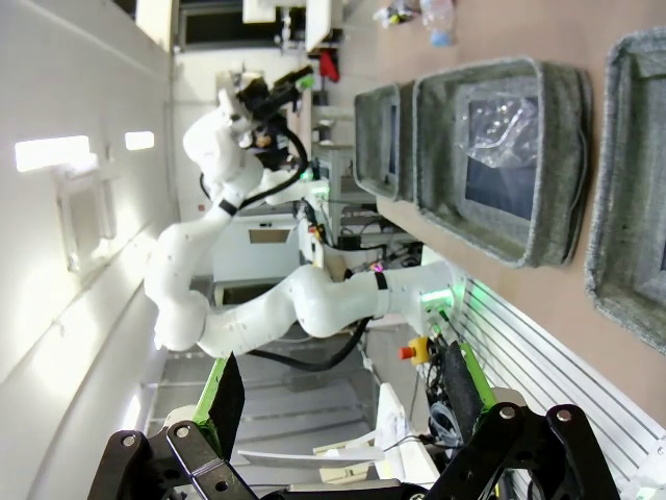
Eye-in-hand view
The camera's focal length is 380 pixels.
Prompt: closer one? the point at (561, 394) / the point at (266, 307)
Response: point at (561, 394)

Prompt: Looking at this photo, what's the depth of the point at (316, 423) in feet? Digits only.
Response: 12.2

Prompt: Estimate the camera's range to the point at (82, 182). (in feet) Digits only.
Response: 8.3

